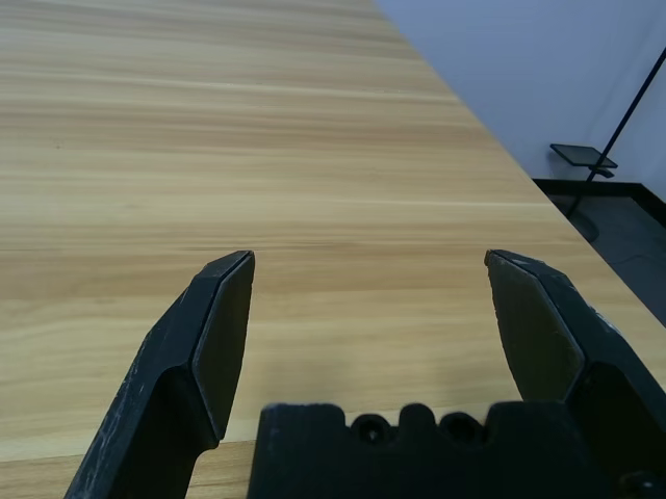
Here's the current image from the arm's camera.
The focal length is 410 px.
- Guess how far pixel (x=405, y=67) is from the lens. Answer in centimetres.
= 58
- Pixel (x=240, y=464) is how far from pixel (x=283, y=248) (centimetres)?
= 13
- Depth-wise, which is further back, pixel (x=283, y=277) or pixel (x=227, y=71)?
= pixel (x=227, y=71)
